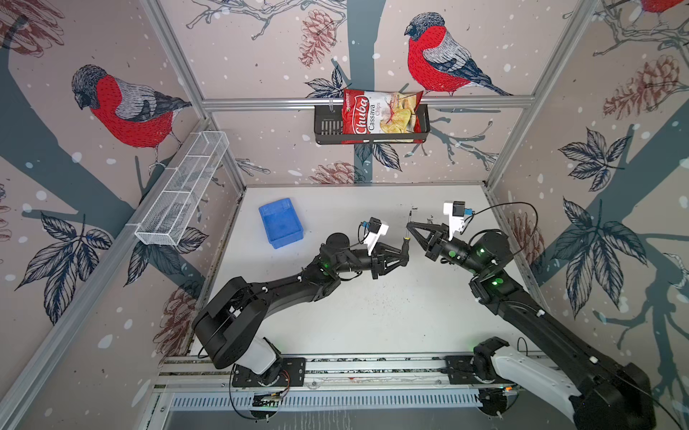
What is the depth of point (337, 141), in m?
0.94
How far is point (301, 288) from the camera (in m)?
0.56
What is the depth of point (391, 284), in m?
0.92
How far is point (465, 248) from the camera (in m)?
0.62
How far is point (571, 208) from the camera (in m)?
0.80
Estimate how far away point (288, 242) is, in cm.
102.1
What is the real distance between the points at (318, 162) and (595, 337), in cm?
111.5
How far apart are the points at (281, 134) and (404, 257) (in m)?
0.72
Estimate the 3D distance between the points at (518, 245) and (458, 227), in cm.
63.4
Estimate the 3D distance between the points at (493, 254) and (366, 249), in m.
0.30
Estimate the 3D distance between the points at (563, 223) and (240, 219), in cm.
119.3
